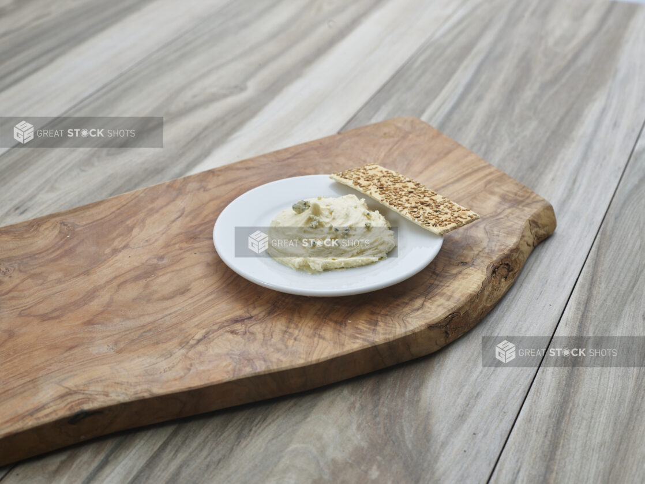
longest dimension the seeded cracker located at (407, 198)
0.11 m

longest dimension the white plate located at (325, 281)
0.15 m

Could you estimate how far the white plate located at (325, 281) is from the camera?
0.64 m

